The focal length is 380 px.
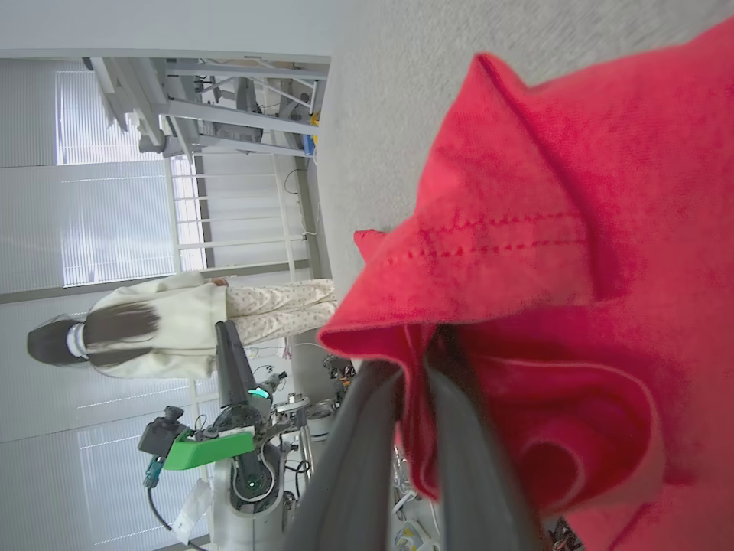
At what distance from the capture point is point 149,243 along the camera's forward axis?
3018 millimetres

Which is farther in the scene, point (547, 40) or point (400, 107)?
point (400, 107)

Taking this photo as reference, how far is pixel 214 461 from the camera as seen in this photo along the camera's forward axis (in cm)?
36.5

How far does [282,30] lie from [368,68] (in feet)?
1.911

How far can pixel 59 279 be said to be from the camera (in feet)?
9.450

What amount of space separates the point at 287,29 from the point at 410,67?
26.14 inches

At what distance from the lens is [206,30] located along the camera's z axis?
749mm

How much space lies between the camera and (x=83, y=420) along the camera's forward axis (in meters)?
2.778

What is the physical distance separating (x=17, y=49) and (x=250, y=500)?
90.4 cm

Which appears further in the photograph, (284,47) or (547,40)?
(284,47)

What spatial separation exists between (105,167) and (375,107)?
3385 millimetres

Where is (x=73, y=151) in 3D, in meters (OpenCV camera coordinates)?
(-2.196, -0.925, 2.947)

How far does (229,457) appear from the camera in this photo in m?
0.372

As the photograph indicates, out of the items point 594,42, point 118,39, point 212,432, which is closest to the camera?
point 594,42

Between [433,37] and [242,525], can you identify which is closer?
[433,37]

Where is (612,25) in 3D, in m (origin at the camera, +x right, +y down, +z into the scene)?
(0.081, -0.083, 0.114)

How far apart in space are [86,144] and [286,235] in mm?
1607

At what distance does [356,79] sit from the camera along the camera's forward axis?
0.350 m

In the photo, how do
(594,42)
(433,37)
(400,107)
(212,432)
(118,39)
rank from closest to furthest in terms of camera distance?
(594,42) < (433,37) < (400,107) < (212,432) < (118,39)

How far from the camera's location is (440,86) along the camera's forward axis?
0.702 feet

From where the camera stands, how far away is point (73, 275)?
2.900m

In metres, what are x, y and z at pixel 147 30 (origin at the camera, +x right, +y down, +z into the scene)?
(-0.414, -0.463, 0.728)

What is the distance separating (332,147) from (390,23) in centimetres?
19.8
